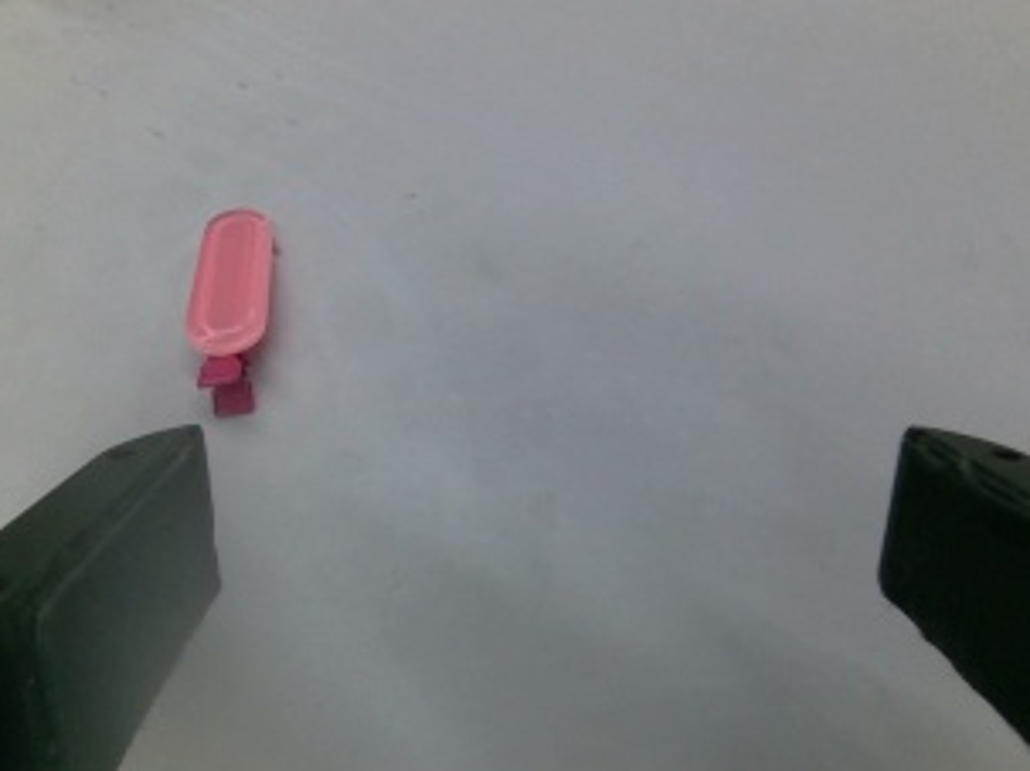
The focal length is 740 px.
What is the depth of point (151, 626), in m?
0.076
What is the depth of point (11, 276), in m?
0.165
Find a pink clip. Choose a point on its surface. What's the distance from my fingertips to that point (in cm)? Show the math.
Where the fingertips would meet: at (536, 450), depth ≈ 11.2 cm
Pink clip: at (226, 324), depth ≈ 14.5 cm
Forward = object depth - fingertip depth = 14.5 - 11.2 = 3.3 cm
Right of the fingertips ≈ -5.8 cm
Down from the fingertips ≈ -2.3 cm
Distance = sqrt(forward^2 + right^2 + down^2) = sqrt(3.3^2 + (-5.8)^2 + (-2.3)^2) = 7.1 cm
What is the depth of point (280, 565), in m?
0.131
